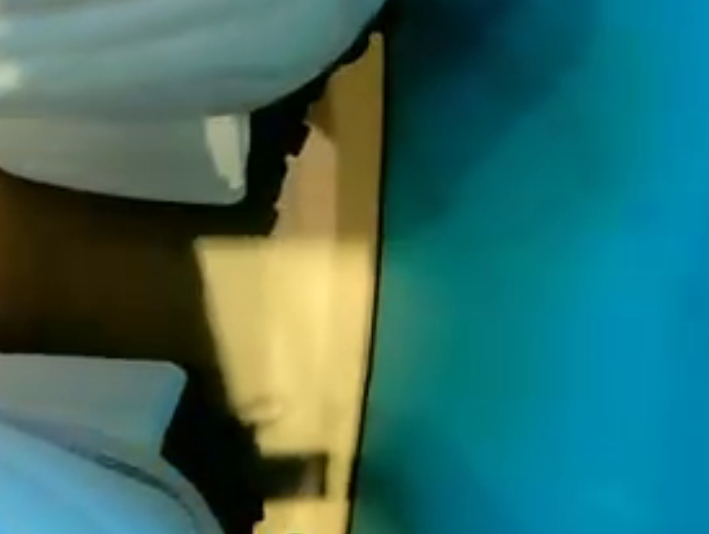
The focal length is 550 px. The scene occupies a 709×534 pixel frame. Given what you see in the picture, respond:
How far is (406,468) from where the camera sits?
0.479 feet

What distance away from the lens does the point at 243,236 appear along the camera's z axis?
6.41 inches

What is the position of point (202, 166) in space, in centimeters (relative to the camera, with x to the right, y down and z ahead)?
(-3.9, -2.7, 13.7)

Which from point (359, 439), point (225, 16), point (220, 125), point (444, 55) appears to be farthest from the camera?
point (359, 439)

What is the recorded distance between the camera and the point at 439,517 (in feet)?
0.42

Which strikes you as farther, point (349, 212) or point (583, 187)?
point (349, 212)

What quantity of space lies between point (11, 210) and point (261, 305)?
81 millimetres

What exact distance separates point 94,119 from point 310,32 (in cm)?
5.2

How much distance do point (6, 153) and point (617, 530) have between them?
0.16 metres

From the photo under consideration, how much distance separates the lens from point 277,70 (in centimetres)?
10.5

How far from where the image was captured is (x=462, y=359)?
13.1 cm

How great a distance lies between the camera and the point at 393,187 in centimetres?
17.3

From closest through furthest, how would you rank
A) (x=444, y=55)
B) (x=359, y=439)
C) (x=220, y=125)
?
(x=220, y=125)
(x=444, y=55)
(x=359, y=439)

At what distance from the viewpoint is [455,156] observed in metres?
0.14

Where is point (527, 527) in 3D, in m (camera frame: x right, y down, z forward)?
(0.038, 0.051, 0.099)

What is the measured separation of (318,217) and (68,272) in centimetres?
7.9

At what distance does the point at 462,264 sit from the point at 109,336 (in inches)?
3.94

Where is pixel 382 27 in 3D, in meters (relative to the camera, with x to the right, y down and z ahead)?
(0.014, -0.088, 0.188)

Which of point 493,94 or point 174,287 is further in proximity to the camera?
point 174,287

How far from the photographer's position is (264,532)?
0.520 ft

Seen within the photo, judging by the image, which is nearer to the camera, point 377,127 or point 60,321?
point 60,321

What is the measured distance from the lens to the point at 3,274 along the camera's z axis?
0.13 metres

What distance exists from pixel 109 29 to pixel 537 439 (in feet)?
0.35
